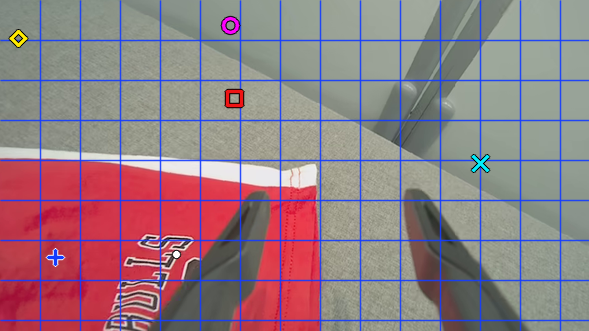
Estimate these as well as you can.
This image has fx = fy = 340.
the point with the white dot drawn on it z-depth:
0.194 metres.
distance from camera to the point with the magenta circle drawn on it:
0.643 metres.
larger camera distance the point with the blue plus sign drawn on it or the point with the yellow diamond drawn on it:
The point with the yellow diamond drawn on it.
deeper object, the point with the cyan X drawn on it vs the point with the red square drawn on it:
The point with the cyan X drawn on it.
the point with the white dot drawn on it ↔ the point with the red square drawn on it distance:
0.154 metres.
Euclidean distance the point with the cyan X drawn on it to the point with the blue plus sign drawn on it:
0.606 metres.
